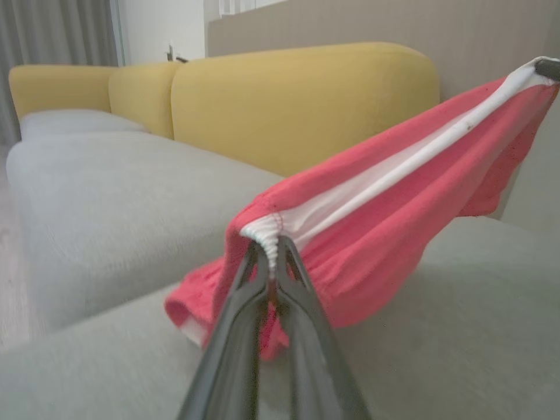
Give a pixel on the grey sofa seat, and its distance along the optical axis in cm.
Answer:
(510, 338), 23.2 cm

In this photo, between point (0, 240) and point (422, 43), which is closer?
point (422, 43)

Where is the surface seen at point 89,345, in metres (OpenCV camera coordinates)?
(-0.148, 0.105, 0.208)

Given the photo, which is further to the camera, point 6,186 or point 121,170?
point 6,186

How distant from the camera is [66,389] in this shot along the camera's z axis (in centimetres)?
17.1

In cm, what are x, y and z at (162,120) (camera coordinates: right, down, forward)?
(-61.3, -46.8, 148.4)

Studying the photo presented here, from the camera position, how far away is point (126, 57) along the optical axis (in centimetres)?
267.1

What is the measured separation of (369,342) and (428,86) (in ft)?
2.303

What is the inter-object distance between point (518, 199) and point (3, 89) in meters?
3.697

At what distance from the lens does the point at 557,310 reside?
27.6 centimetres

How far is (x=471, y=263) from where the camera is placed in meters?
0.351

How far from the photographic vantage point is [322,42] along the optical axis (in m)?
1.049

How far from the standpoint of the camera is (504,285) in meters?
0.307

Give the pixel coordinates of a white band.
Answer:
(392, 168)

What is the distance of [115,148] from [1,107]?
2616mm

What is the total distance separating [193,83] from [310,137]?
2.302ft

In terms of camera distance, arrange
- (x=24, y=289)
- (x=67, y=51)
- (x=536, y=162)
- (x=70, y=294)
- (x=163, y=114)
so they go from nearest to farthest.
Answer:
1. (x=70, y=294)
2. (x=24, y=289)
3. (x=536, y=162)
4. (x=163, y=114)
5. (x=67, y=51)

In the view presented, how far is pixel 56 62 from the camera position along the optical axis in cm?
259.6

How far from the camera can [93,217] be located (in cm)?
46.4
